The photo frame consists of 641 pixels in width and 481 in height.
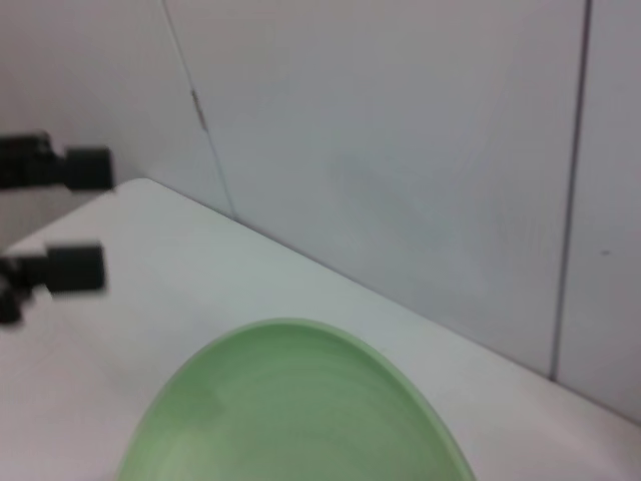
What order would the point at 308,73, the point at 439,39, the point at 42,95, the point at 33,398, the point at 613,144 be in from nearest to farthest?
the point at 613,144 → the point at 439,39 → the point at 308,73 → the point at 33,398 → the point at 42,95

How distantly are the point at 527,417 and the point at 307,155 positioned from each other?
0.888 ft

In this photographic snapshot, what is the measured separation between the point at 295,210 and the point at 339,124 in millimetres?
144

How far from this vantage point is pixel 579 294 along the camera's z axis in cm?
38.9

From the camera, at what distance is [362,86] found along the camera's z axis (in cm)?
42.8

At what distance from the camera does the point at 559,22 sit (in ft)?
0.99

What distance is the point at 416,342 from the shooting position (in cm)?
51.4

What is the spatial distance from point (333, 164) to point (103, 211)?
400 millimetres

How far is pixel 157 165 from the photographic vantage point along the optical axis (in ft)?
2.56

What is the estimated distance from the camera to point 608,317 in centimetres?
38.3

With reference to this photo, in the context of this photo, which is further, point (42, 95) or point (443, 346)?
point (42, 95)

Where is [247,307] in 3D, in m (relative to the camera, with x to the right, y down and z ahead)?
(-0.077, 0.063, 0.585)

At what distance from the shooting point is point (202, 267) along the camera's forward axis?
2.132ft

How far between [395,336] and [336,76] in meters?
0.22

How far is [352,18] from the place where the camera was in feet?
1.31

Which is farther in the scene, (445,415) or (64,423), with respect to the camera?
(64,423)

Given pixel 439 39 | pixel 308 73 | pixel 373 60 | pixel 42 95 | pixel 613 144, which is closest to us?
pixel 613 144

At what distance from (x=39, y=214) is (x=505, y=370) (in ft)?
3.51

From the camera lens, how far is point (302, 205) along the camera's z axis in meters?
0.58

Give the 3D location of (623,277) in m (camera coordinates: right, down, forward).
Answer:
(0.173, 0.021, 0.358)

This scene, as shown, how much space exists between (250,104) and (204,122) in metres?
0.10

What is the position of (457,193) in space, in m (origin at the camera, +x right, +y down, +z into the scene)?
(0.089, -0.033, 0.417)

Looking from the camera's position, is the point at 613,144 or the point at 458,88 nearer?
the point at 613,144
